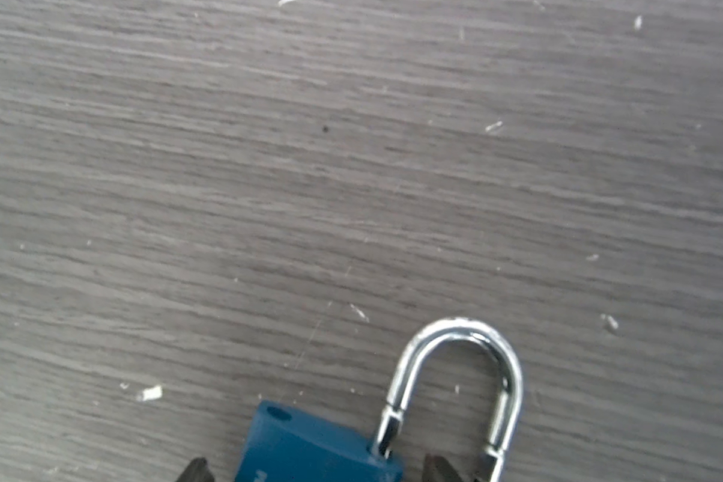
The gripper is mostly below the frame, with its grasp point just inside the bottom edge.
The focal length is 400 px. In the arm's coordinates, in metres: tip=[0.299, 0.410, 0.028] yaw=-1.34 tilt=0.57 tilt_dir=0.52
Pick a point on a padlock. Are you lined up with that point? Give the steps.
Padlock: pixel (319, 477)
Where the gripper would land: (314, 478)
Error right in the picture ≈ 0.001 m
Error up in the picture ≈ 0.002 m
Picture right, in the arm's axes = (cos(yaw), sin(yaw)) = (cos(-1.34), sin(-1.34)) = (0.229, -0.973)
Picture up, in the arm's axes = (-sin(yaw), cos(yaw)) = (0.973, 0.229)
Move = error right · picture right + error up · picture up = 0.001 · (0.229, -0.973) + 0.002 · (0.973, 0.229) = (0.002, -0.001) m
Goal = tip + move = (0.299, 0.410) + (0.002, -0.001) = (0.301, 0.409) m
Length of the move = √(0.002² + (-0.001)²) = 0.002 m
Lined up (within 0.02 m)? 0.002 < 0.02, so yes
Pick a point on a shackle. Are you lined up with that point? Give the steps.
Shackle: pixel (451, 329)
Where the gripper would land: (314, 478)
Error right in the picture ≈ 0.033 m
Error up in the picture ≈ 0.031 m
Picture right, in the arm's axes = (cos(yaw), sin(yaw)) = (cos(-1.34), sin(-1.34)) = (0.229, -0.973)
Picture up, in the arm's axes = (-sin(yaw), cos(yaw)) = (0.973, 0.229)
Move = error right · picture right + error up · picture up = 0.033 · (0.229, -0.973) + 0.031 · (0.973, 0.229) = (0.038, -0.025) m
Goal = tip + move = (0.299, 0.410) + (0.038, -0.025) = (0.337, 0.385) m
Length of the move = √(0.038² + (-0.025)²) = 0.045 m
Lined up (within 0.02 m)? 0.045 ≥ 0.02, so no
